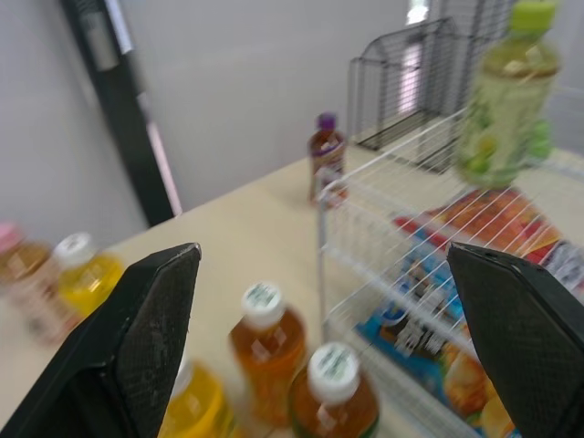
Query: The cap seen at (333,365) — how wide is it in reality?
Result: roughly 3.0 centimeters
